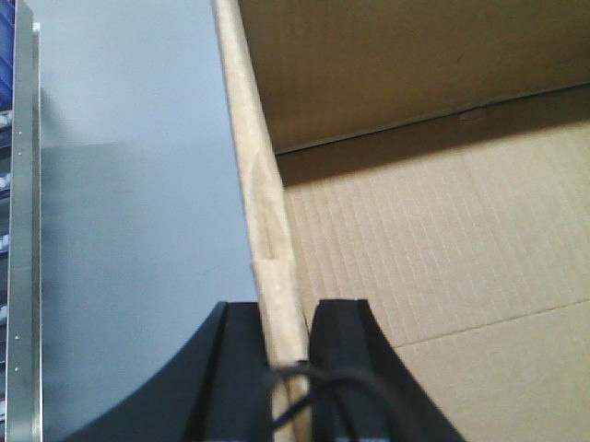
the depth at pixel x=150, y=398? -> It's about 7.3cm away.
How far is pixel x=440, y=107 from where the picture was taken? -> Somewhere near 33.4cm.
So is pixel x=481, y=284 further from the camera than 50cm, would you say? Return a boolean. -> false
